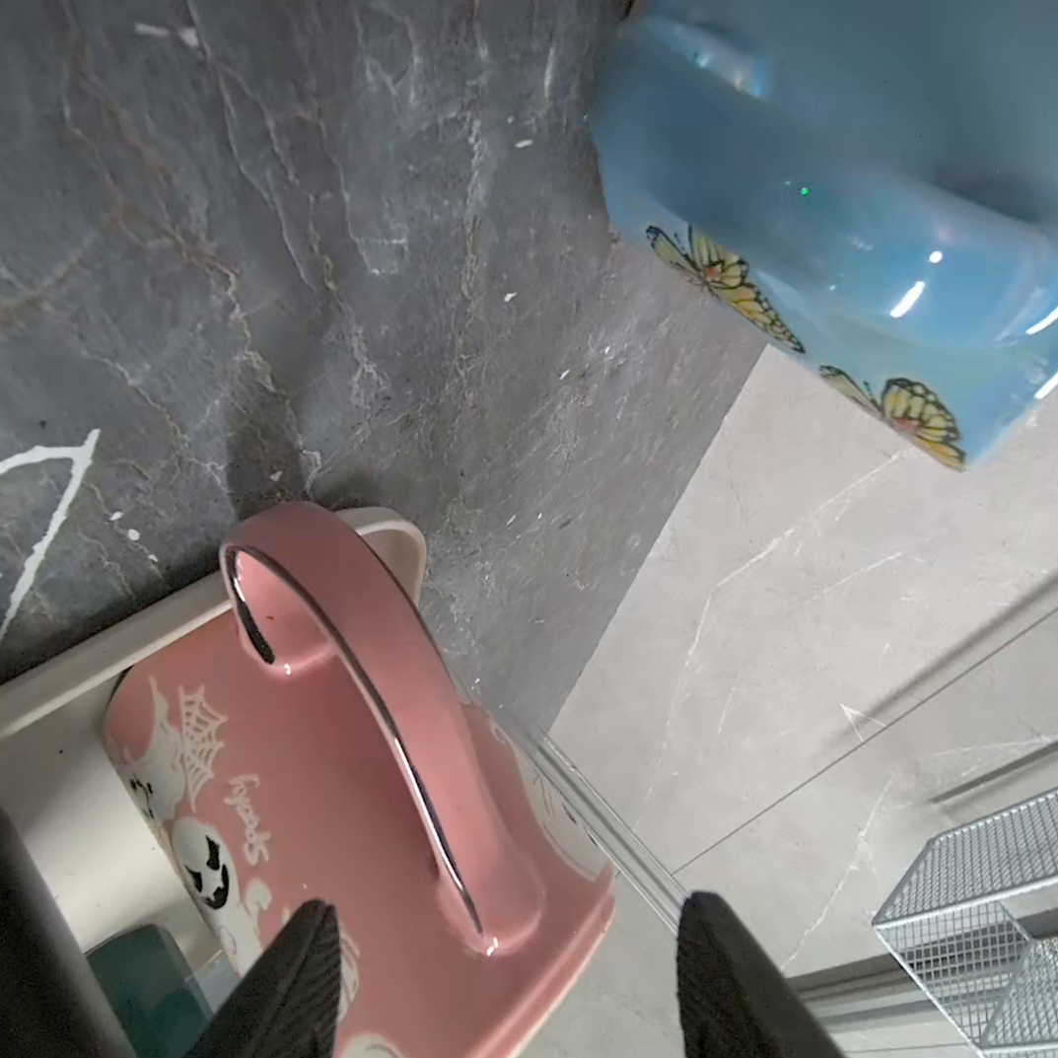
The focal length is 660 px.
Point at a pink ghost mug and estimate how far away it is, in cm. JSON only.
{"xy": [306, 757], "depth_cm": 14.7}
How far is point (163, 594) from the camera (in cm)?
16.3
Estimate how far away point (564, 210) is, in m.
0.180
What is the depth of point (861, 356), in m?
0.143
